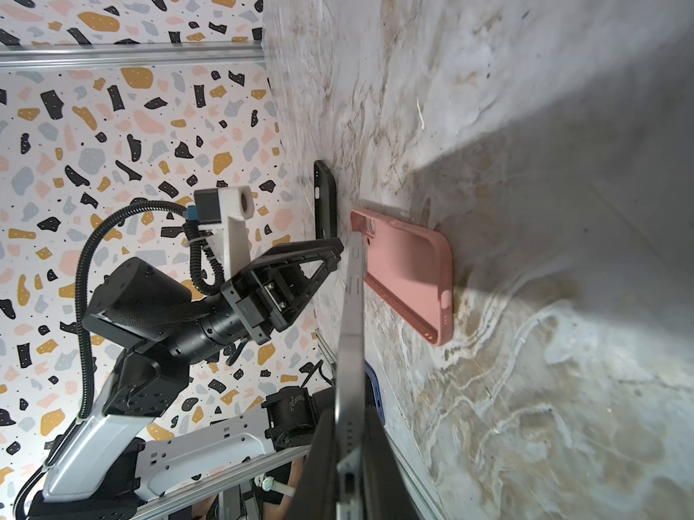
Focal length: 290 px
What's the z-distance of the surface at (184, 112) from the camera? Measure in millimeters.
about 743 mm

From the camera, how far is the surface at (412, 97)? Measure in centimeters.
about 17.9 cm

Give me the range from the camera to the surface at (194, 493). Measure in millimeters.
about 760 mm

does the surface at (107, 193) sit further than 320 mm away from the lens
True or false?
true

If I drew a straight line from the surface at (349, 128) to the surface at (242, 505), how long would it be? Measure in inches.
about 43.9 in

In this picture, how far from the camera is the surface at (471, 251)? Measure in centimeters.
about 15.7 cm

